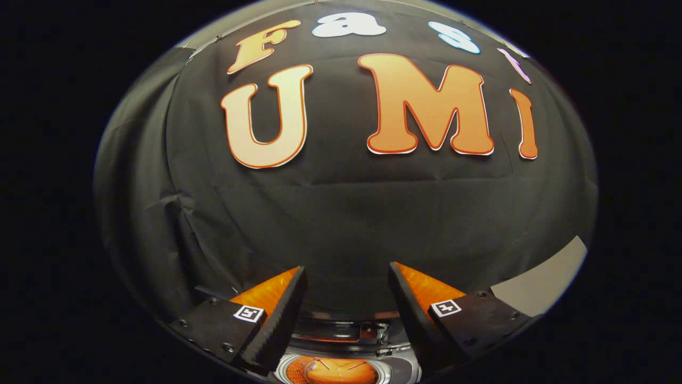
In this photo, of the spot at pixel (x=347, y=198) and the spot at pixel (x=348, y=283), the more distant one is the spot at pixel (x=348, y=283).
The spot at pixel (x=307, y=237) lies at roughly 0.481 m from the camera.
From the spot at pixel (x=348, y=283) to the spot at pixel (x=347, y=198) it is 0.385 m.
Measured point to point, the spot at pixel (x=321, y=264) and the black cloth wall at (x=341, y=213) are 0.239 m apart.
